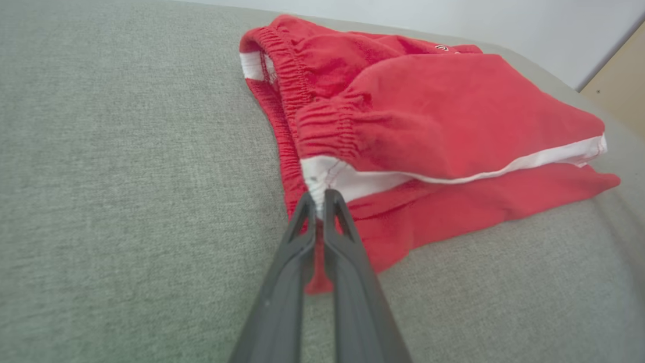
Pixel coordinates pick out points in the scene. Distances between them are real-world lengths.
The estimated distance from pixel [202, 294] to pixel [172, 24] is 24.7cm.
Between pixel [346, 35] and pixel [43, 120], the object deeper in the scene is pixel [346, 35].
From the viewpoint of this photo, pixel [252, 33] is 17.8cm away.
From the camera's viewpoint, the farther of pixel [576, 195] and pixel [202, 294] is pixel [576, 195].
As for pixel [86, 290] and pixel [172, 24], the farther away is pixel [172, 24].
Going straight from pixel [43, 120] to pixel [86, 290] covers 10.4cm.
